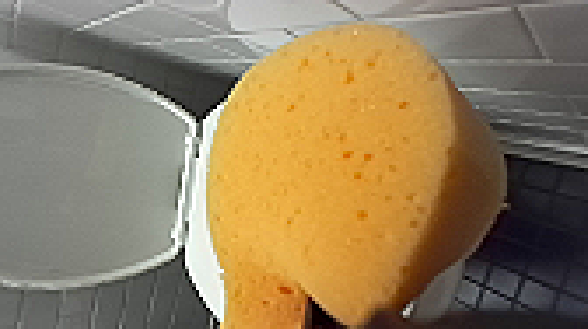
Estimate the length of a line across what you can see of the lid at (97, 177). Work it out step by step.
Actual size ~ 35.2 cm
Edge pixels: (97, 75), (97, 281)
Apparent size = 281 - 75 = 206 px
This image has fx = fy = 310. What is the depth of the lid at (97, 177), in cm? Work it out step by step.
Depth = focal length * actual size / apparent size = 310 * 35.2 / 206 = 53.0 cm
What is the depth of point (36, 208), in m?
0.48
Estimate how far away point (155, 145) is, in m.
0.57
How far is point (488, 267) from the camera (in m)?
0.60
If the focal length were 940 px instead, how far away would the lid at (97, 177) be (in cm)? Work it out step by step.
Depth = focal length * actual size / apparent size = 940 * 35.2 / 206 = 160.6 cm
